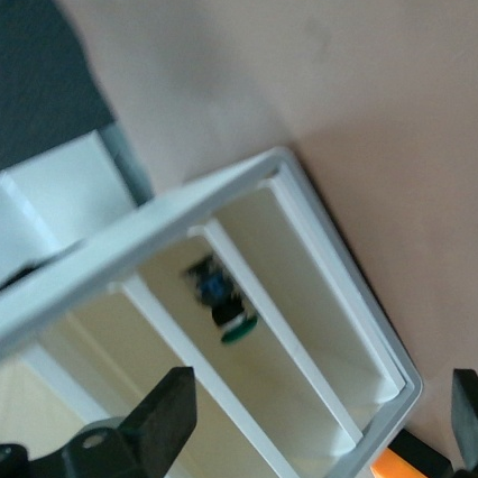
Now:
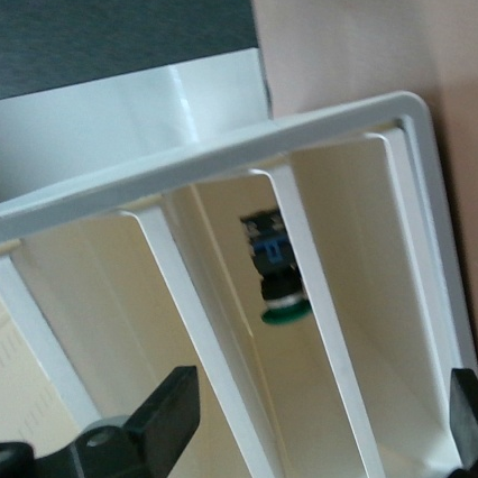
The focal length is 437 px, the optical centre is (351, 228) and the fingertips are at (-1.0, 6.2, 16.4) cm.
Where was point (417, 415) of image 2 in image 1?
[359, 375]
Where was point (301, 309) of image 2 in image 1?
[247, 325]
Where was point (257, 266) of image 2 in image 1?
[206, 302]
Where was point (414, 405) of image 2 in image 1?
[355, 370]
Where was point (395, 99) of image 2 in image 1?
[274, 152]
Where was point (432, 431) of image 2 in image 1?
[374, 380]
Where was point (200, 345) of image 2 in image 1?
[190, 363]
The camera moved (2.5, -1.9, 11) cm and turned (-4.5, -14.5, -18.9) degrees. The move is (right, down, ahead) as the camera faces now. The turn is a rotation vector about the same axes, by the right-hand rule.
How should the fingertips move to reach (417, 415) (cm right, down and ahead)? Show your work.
Match in image 1: (359, 375)
Lens distortion: small
With the camera's turn undone = (359, 375) rotated by (4.5, 14.5, 18.9) degrees = (426, 354)
Parallax in y = 354 - 415 = -61 px
Pixels from centre = 354 - 228 = 126 px
Depth = (focal length · move down - pixels from centre · move ahead) / parallax = (437 · (-1.9) - 126 · 11) / (-61) = (-830.3 - 1386) / (-61) = -2216.3 / (-61) = 36.3 cm
Right of the camera ≈ 5.6 cm
Down from the camera ≈ 15.8 cm
Offset = (right, down, depth) - fingertips = (5.6, 15.8, 36.3) - (-1.0, 6.2, 16.4) = (6.6, 9.6, 19.9) cm
Would the fingertips close on that exact spot? no
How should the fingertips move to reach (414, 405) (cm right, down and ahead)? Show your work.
Match in image 1: (355, 370)
Lens distortion: small
With the camera's turn undone = (355, 370) rotated by (4.5, 14.5, 18.9) degrees = (423, 348)
Parallax in y = 348 - 405 = -57 px
Pixels from centre = 348 - 228 = 120 px
Depth = (focal length · move down - pixels from centre · move ahead) / parallax = (437 · (-1.9) - 120 · 11) / (-57) = (-830.3 - 1320) / (-57) = -2150.3 / (-57) = 37.7 cm
Right of the camera = (x - centre x) · depth / focal length = (414 - 351) · 37.7 / 437 = 5.4 cm
Down from the camera = (y - centre y) · depth / focal length = (405 - 228) · 37.7 / 437 = 15.3 cm
Offset = (right, down, depth) - fingertips = (5.4, 15.3, 37.7) - (-1.0, 6.2, 16.4) = (6.4, 9.1, 21.3) cm
Would the fingertips close on that exact spot? no
